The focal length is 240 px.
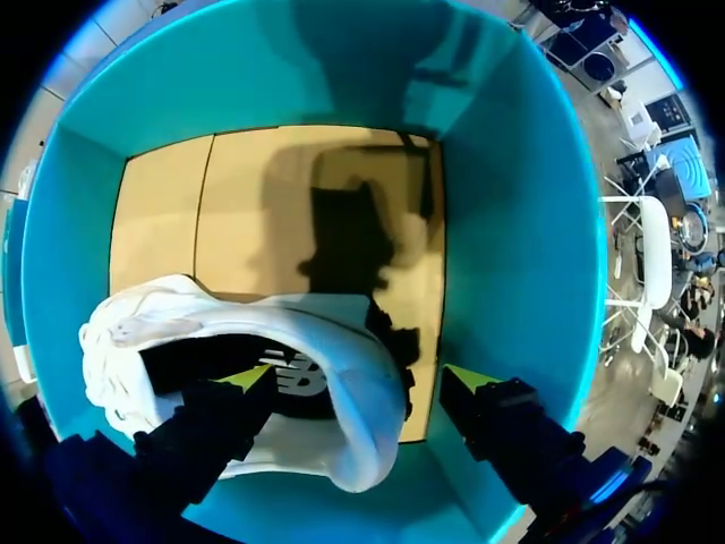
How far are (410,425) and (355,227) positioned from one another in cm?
18.0

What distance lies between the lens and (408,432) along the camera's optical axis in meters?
0.184

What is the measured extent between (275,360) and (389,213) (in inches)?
5.34

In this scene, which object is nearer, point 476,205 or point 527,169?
point 527,169

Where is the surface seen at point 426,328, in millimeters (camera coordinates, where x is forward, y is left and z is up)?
(185, -53, -41)

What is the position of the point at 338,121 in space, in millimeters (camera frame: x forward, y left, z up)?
(173, 19, 133)

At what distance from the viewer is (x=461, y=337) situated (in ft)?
0.505

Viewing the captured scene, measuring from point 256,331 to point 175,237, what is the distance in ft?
0.526

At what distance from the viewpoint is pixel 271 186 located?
176 millimetres

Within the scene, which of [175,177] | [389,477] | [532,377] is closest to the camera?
[532,377]

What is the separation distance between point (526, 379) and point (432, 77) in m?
0.182

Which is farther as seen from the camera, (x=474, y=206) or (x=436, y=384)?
(x=436, y=384)

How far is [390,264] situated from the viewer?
0.183m

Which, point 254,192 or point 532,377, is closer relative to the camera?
point 532,377

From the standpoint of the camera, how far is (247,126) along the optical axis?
6.61 inches

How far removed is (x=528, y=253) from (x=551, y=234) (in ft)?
0.056

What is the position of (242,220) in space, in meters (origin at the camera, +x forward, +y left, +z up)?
(0.174, 0.095, 0.046)

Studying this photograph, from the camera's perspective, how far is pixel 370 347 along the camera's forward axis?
109mm

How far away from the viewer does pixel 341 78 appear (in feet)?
0.395

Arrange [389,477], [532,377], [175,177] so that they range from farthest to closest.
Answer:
1. [175,177]
2. [389,477]
3. [532,377]

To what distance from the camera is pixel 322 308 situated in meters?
0.160

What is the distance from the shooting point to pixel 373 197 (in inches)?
7.16

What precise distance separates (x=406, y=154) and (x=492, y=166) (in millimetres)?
87
